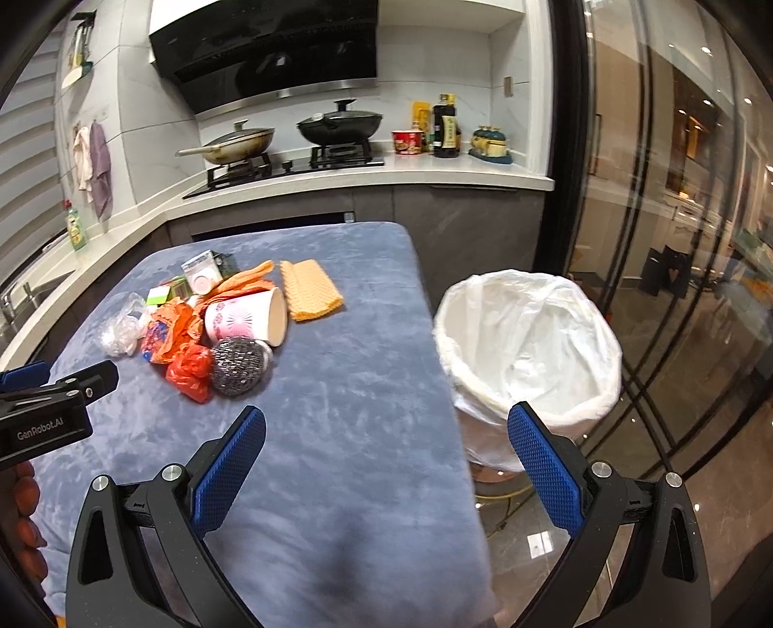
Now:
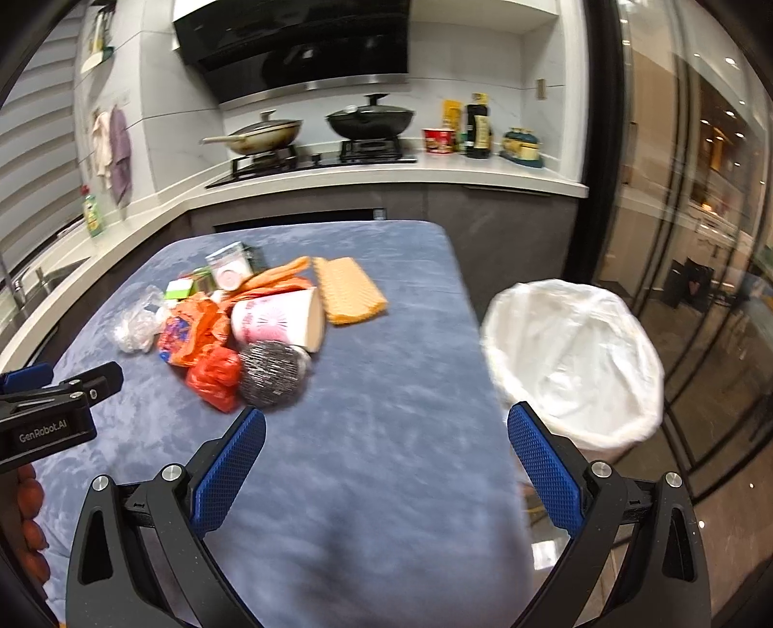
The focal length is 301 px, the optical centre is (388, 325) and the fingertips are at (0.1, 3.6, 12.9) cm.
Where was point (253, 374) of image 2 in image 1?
[222, 366]
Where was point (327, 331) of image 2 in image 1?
[289, 327]
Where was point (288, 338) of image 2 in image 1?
[253, 334]
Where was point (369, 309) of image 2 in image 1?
[327, 305]
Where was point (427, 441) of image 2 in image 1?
[376, 421]
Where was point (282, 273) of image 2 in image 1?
[248, 276]
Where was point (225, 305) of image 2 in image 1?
[199, 308]
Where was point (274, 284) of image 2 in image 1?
[241, 287]
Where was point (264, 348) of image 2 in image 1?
[232, 342]
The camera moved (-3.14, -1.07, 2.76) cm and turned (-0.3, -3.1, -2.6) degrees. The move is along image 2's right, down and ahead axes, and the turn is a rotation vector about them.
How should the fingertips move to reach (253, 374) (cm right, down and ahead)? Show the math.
In image 1: (222, 366)
Lens distortion: large, but it mostly cancels out here
Corrected for the turn = (222, 366) rotated by (0.3, 3.1, 2.6) degrees = (241, 356)
Shift in y = 356 - 374 = -18 px
Pixels from centre = 356 - 325 = 31 px
Depth = (focal length × move down - pixels from centre × move ahead) / shift = (301 × (-1.07) - 31 × 2.76) / (-18) = (-322.07 - 85.56) / (-18) = -407.63 / (-18) = 22.6 cm
Right of the camera ≈ -11.1 cm
Down from the camera ≈ 4.0 cm
Offset = (right, down, depth) - fingertips = (-11.1, 4.0, 22.6) - (0.1, 3.6, 12.9) = (-11.2, 0.4, 9.7) cm
Between the fingers? no
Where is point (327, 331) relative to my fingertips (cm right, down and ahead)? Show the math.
In image 1: (289, 327)
Lens distortion: too large to triangulate
Depth ≈ 32.8 cm
Right of the camera = (x - centre x) × depth / focal length = (327 - 388) × 32.8 / 301 = -6.6 cm
Down from the camera = (y - centre y) × depth / focal length = (331 - 325) × 32.8 / 301 = 0.7 cm
Offset = (right, down, depth) - fingertips = (-6.6, 0.7, 32.8) - (0.1, 3.6, 12.9) = (-6.7, -2.9, 19.9) cm
Between the fingers? no
